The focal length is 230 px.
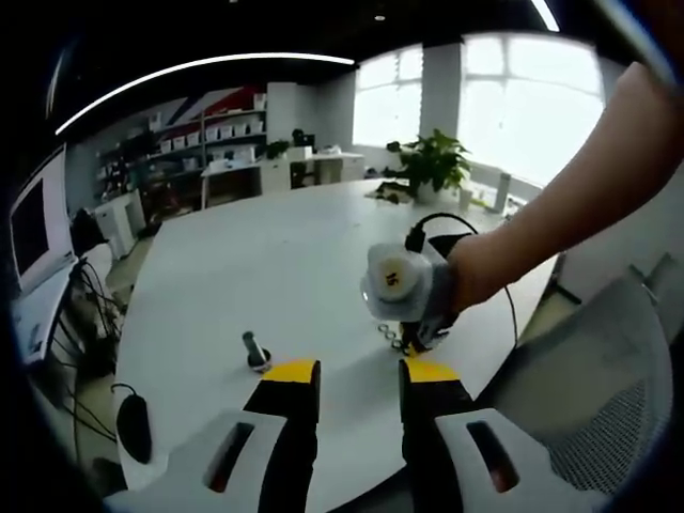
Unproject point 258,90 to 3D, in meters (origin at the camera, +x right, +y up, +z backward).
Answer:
(-2.223, 3.912, -3.684)

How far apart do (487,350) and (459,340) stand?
0.184 feet

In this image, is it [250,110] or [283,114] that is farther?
[283,114]

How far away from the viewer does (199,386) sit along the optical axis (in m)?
0.234

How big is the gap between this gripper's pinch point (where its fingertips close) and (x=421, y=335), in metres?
0.163

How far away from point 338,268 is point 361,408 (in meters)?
0.326

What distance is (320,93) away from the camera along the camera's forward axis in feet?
13.797

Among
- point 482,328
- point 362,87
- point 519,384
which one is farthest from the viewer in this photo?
point 362,87

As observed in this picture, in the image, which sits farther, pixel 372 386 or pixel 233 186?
pixel 233 186

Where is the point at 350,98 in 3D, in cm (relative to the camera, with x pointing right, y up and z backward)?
(-11.2, 315.0, -354.2)

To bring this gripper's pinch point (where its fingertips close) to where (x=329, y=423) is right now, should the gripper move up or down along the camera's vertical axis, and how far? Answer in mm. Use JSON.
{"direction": "down", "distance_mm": 145}

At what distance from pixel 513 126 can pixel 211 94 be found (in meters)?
5.575

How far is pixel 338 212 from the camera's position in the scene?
0.852 metres

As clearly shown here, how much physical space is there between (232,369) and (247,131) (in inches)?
204.78

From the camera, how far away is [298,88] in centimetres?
397.6

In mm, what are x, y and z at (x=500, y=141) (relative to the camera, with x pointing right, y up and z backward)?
(1548, 1290, -1800)

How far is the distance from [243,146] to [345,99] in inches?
94.76

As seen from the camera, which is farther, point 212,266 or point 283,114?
point 283,114

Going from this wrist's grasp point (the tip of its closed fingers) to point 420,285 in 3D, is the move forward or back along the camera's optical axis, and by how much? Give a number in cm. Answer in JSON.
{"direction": "forward", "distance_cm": 5.7}

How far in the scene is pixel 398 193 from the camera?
90.8cm

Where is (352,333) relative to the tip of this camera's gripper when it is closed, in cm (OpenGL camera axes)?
(-0.3, -6.5, -23.0)

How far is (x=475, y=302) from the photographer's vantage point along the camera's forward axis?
0.664 feet

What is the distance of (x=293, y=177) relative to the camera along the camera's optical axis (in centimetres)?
376.4

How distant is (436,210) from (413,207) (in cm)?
10.8

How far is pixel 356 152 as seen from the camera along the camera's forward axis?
386.4 cm

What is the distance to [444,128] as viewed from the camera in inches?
86.90

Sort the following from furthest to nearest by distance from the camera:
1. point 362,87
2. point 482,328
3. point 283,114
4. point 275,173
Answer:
point 283,114
point 362,87
point 275,173
point 482,328
